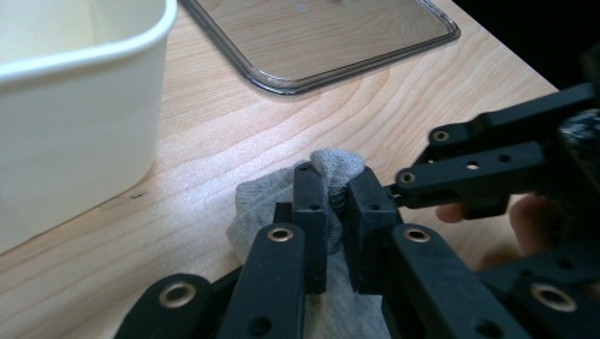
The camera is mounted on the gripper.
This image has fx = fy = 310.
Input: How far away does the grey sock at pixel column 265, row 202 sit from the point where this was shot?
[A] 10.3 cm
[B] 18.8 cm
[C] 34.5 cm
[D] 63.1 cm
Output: A
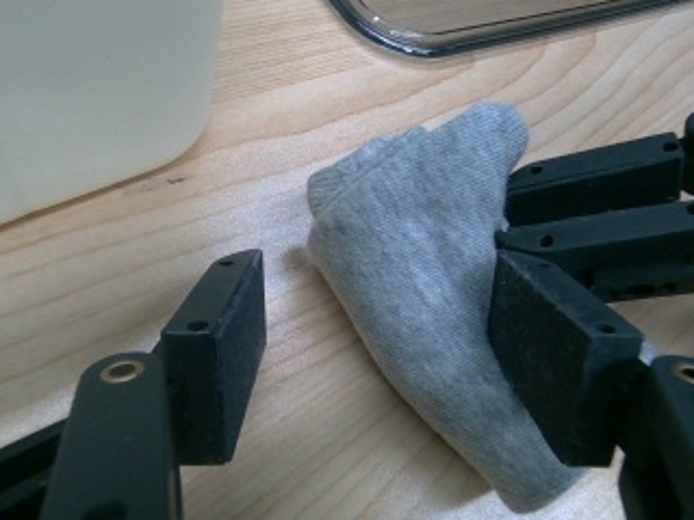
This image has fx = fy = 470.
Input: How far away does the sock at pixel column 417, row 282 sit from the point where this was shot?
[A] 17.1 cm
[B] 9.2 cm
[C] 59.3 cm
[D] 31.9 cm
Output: B
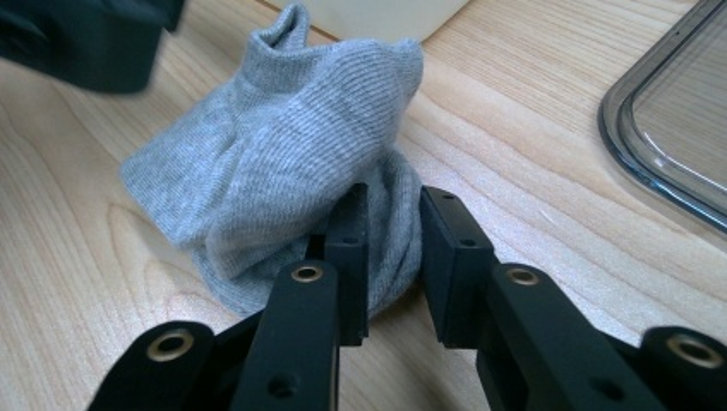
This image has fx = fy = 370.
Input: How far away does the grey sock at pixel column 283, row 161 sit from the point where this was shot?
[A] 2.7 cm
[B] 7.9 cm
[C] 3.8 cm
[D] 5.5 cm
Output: B
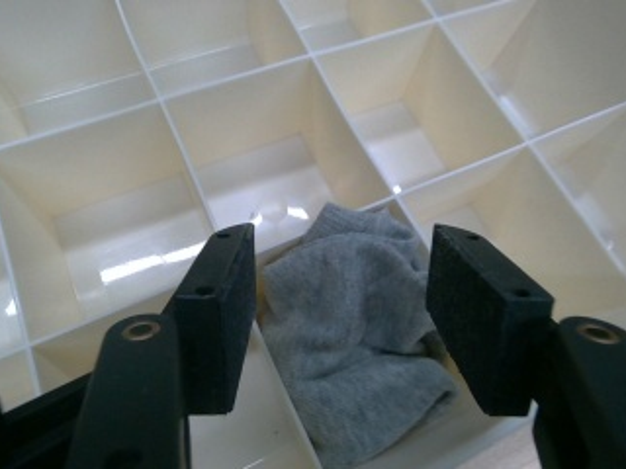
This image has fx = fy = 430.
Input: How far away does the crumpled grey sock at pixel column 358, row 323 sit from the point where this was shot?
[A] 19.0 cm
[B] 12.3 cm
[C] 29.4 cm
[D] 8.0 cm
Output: B
